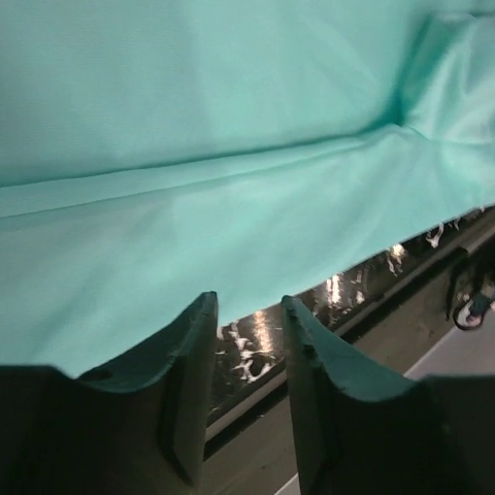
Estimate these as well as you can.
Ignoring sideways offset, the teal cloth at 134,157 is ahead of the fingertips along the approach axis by 55mm.
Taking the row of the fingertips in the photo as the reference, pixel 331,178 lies above it.
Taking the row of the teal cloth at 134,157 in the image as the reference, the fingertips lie below it.
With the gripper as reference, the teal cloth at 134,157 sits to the left.
